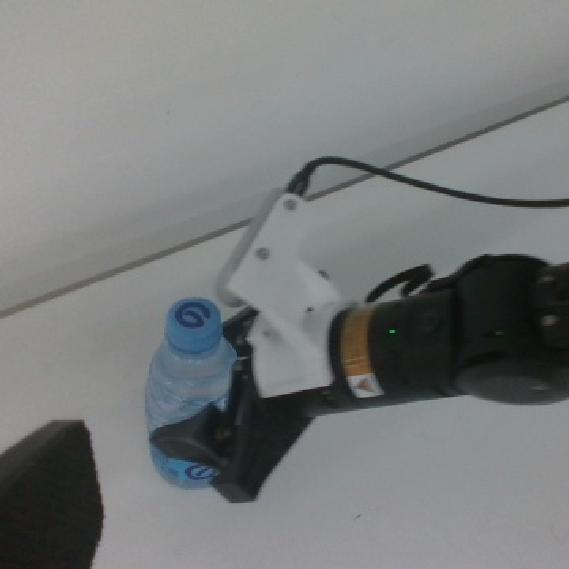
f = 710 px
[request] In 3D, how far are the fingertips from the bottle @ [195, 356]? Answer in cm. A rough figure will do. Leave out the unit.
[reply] 33
